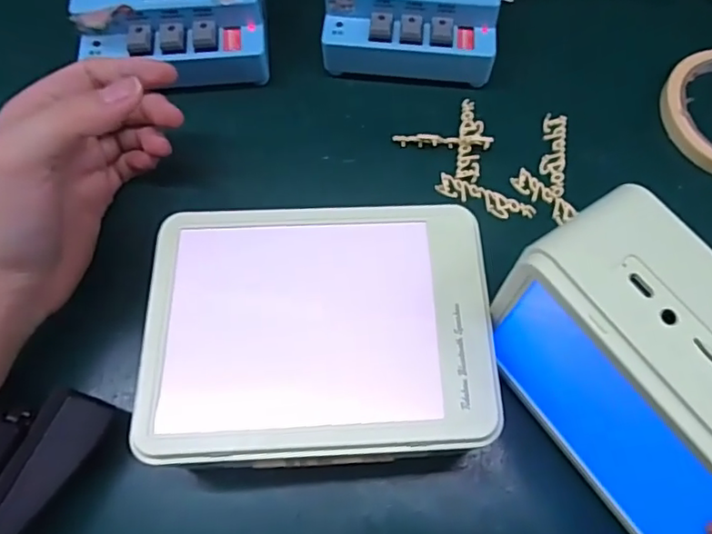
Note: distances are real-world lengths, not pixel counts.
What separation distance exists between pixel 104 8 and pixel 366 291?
21.4cm

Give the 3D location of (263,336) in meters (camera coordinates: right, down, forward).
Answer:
(-0.038, 0.028, 0.241)

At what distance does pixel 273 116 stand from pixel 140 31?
0.280 feet

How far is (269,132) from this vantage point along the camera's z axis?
1.100 feet

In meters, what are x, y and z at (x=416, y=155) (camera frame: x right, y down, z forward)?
(0.036, -0.065, 0.323)

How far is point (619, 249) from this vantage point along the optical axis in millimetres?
185

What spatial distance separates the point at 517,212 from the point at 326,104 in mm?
133

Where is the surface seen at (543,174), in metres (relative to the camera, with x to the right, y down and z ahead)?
(0.108, -0.053, 0.317)

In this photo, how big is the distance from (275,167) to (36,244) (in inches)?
5.03

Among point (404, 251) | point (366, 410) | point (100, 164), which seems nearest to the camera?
point (366, 410)

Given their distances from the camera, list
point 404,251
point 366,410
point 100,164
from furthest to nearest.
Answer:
point 100,164, point 404,251, point 366,410

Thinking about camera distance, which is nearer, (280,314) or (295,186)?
(280,314)

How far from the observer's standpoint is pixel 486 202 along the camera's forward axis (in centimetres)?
31.1

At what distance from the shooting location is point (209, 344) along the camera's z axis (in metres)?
0.237

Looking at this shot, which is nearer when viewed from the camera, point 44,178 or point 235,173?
point 44,178

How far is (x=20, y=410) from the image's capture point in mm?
234

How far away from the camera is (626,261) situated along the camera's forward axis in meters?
0.184

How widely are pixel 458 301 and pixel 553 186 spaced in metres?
0.120

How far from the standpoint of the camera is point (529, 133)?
32.9 cm

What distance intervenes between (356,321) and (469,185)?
118 mm

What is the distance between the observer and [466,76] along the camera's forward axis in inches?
13.03

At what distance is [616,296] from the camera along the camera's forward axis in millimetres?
179
